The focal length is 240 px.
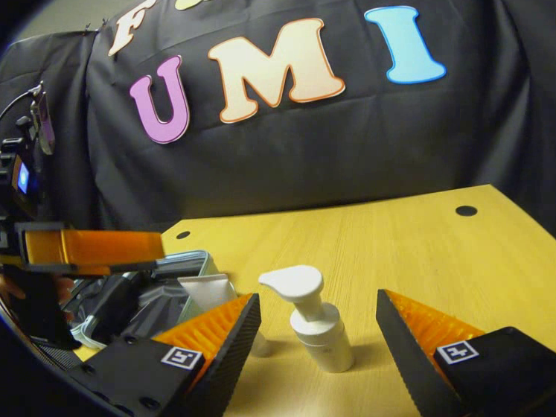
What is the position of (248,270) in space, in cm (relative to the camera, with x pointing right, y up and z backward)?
(-7.2, -16.2, -53.4)

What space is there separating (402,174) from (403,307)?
1.999 feet

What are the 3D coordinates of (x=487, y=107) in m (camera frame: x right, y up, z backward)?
(0.608, 0.335, -0.436)

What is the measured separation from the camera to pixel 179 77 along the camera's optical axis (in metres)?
0.656

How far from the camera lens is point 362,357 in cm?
24.5

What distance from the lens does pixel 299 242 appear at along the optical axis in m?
0.593

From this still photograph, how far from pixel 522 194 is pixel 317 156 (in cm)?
75.3

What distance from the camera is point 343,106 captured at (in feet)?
1.912

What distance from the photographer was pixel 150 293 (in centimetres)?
46.9

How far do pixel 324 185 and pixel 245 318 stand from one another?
62.5cm

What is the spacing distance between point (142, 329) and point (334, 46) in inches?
35.67

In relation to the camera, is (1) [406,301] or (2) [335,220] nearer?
(1) [406,301]

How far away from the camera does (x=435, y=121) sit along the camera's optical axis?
516mm

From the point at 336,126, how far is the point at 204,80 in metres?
0.474

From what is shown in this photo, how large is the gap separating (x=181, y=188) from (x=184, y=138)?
0.722ft

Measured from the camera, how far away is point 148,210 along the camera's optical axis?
3.284ft

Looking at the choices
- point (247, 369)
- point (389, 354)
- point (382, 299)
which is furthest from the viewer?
point (247, 369)

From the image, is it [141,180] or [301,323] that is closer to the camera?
[301,323]

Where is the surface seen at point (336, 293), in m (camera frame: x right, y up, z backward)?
(0.098, -0.170, -0.387)

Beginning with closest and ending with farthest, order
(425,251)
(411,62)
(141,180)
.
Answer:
(425,251), (411,62), (141,180)

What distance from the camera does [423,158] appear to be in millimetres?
575

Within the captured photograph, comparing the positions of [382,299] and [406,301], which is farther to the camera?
[382,299]

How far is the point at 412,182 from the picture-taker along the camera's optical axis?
0.617 metres
